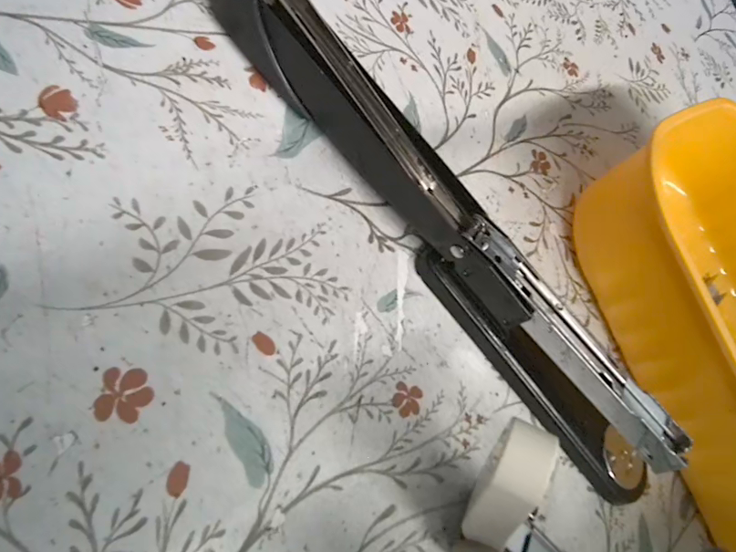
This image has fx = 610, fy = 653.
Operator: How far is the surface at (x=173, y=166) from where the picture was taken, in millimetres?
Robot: 225 millimetres
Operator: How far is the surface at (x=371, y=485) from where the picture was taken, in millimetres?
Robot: 229 millimetres
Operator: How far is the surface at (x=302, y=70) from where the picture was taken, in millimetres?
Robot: 245 millimetres
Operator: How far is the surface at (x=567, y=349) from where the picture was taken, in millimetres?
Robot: 262 millimetres
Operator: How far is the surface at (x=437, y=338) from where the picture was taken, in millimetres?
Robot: 265 millimetres
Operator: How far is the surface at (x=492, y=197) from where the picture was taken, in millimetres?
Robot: 310 millimetres
